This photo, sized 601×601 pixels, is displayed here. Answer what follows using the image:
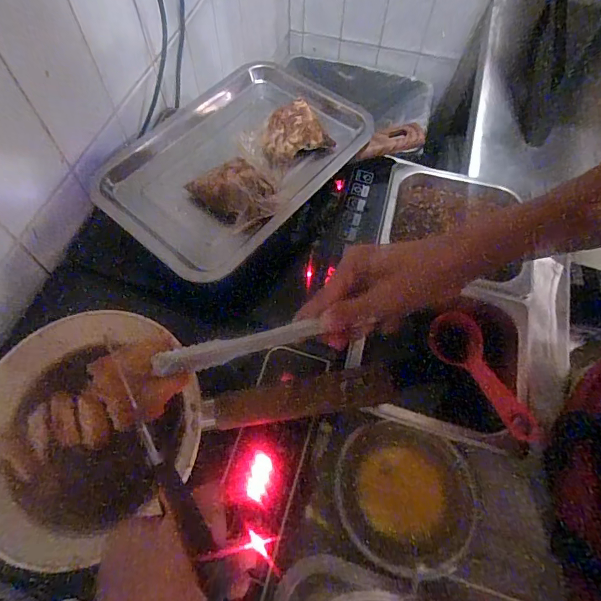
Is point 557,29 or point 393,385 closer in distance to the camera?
point 393,385

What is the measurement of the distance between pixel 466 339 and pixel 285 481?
0.236 meters

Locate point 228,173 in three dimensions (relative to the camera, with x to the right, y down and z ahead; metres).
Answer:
(-0.079, -0.139, 0.455)

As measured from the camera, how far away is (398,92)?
3.470 ft

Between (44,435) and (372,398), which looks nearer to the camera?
(44,435)

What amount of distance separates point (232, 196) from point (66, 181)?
19.3 cm

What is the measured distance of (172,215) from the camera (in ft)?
1.559

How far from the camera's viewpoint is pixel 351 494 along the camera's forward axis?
1.513 feet

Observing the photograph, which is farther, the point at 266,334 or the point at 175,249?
the point at 175,249

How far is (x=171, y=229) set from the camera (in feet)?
1.524

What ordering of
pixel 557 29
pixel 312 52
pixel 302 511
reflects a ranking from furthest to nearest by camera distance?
pixel 312 52
pixel 557 29
pixel 302 511

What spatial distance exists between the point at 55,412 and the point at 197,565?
7.20 inches

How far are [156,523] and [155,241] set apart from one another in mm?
258

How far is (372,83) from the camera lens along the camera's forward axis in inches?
41.93

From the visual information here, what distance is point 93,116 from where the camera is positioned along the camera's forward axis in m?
0.495

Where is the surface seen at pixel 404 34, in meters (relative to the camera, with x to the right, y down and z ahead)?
(0.242, -0.626, 0.968)

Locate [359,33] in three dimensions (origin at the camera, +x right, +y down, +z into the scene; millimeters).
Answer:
(142, -655, 1004)

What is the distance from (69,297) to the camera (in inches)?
19.35

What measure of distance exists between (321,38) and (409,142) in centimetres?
67.4

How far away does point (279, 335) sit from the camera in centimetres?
35.9

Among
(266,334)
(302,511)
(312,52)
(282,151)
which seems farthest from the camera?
(312,52)

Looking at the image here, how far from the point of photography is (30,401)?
0.405 meters

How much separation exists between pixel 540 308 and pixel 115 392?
0.477 metres
